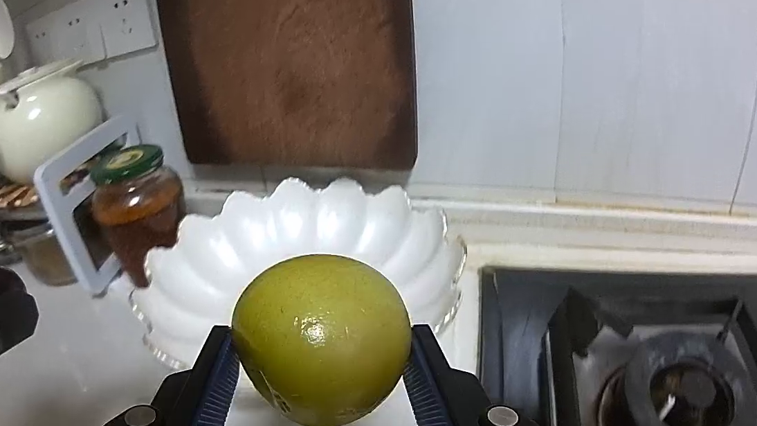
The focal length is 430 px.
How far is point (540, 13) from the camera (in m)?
0.33
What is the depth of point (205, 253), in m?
0.43
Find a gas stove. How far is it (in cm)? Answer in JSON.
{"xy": [569, 360], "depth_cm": 24.2}
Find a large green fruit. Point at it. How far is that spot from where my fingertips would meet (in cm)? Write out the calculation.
Where the fingertips would meet: at (324, 336), depth ≈ 12.9 cm
Large green fruit: at (320, 325), depth ≈ 9.6 cm
Ahead = object depth - fingertip depth = 9.6 - 12.9 = -3.3 cm
Right of the fingertips ≈ -0.1 cm
Down from the fingertips ≈ -1.2 cm
Straight-line distance = sqrt(ahead^2 + right^2 + down^2) = sqrt((-3.3)^2 + (-0.1)^2 + (-1.2)^2) = 3.5 cm
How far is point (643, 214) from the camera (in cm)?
37.8
